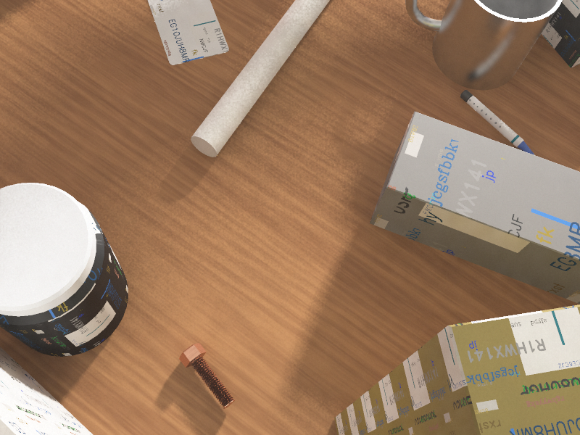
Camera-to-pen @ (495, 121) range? about 55.4 centimeters
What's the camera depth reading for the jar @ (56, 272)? about 36.3 centimeters
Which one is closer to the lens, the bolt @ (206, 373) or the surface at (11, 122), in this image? the bolt @ (206, 373)
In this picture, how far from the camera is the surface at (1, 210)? about 37.5 centimeters
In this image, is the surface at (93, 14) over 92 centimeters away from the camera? no
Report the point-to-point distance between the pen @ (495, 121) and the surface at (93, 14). about 36.5 centimeters
